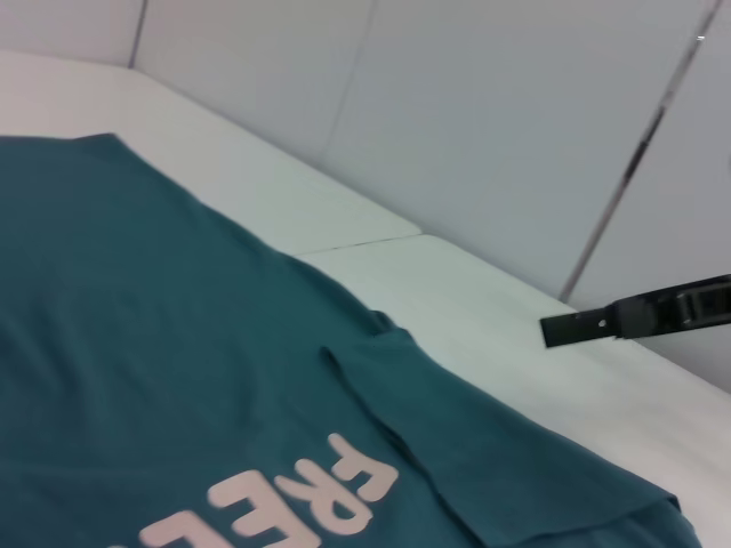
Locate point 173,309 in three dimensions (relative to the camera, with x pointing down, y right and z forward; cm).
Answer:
(2.2, -12.6, 47.5)

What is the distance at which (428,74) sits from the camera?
0.89m

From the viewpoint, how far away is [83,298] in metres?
0.45

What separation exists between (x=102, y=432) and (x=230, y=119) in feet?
2.59

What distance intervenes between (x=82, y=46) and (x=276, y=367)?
31.48 inches

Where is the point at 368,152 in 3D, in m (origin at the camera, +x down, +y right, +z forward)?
(-0.173, 0.014, 0.954)

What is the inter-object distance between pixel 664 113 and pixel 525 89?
0.511 feet

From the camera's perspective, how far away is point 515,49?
32.65 inches

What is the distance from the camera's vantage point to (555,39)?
2.642 feet

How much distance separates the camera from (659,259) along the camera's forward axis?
2.596 feet

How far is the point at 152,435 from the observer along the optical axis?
35.4cm

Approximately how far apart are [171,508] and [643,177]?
0.66m

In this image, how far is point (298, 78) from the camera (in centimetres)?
99.0

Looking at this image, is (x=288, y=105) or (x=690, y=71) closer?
(x=690, y=71)

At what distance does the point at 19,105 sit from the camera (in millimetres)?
768

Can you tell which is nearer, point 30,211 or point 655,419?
point 30,211

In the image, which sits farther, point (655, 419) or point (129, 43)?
point (129, 43)
